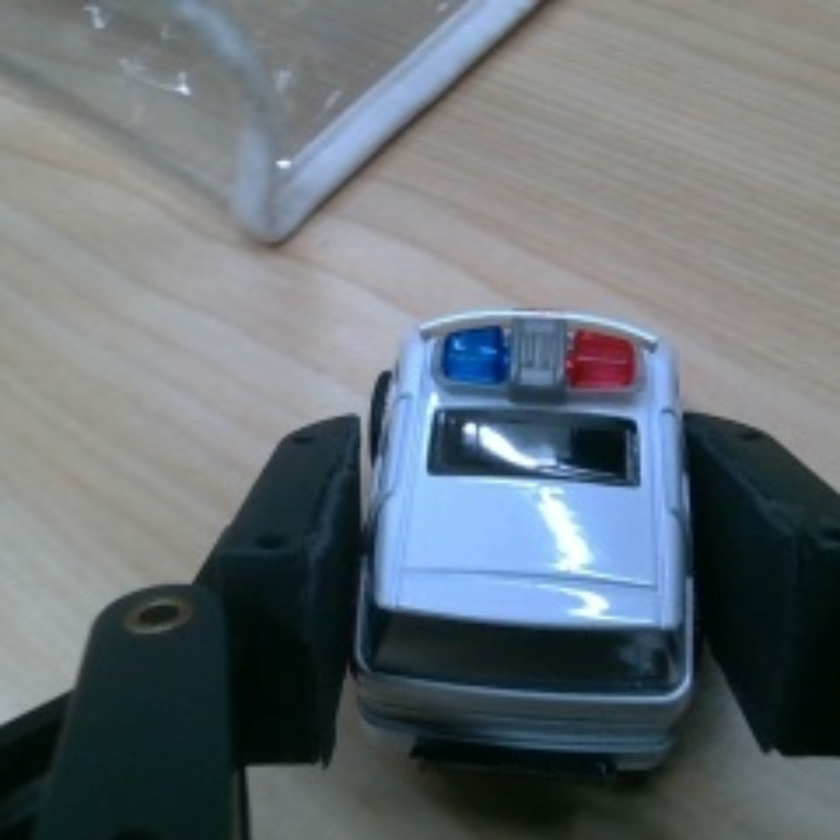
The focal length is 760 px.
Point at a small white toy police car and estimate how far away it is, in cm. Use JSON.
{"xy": [523, 670], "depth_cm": 7.4}
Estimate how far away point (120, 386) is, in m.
0.13
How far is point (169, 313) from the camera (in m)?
0.14
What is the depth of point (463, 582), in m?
0.07
